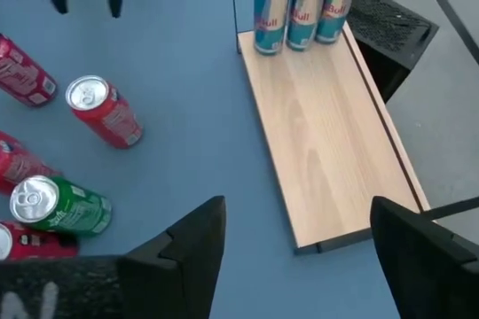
1. If you were aiming the camera, would you swing it right or left to put the green can at pixel (x=53, y=205) dead centre?
(A) left
(B) right
(A)
2. If you stood in front of the camera, facing it, which way, left or right, would you turn your head to look straight at the red Fanta can at pixel (x=14, y=164)?
(A) right
(B) left
(A)
